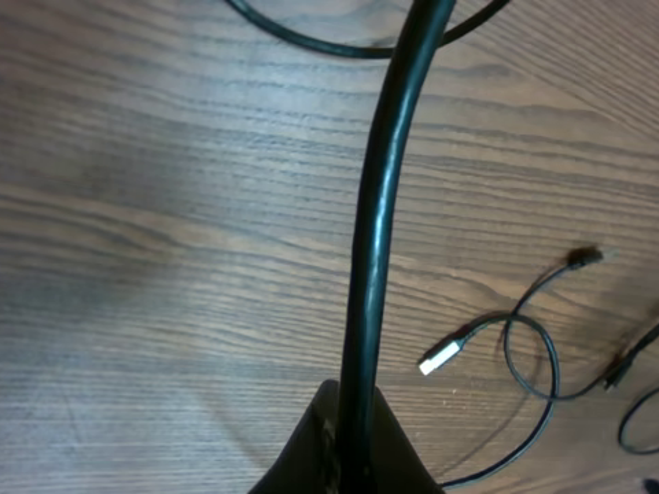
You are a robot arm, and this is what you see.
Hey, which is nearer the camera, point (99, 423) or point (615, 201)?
point (99, 423)
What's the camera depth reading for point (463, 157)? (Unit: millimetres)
roughly 250 millimeters
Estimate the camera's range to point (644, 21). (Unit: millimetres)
roughly 267 millimeters
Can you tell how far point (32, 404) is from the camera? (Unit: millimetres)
roughly 209 millimeters
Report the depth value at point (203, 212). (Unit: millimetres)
roughly 210 millimeters
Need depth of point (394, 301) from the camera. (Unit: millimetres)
roughly 262 millimeters
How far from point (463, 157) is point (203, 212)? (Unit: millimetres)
roughly 144 millimeters
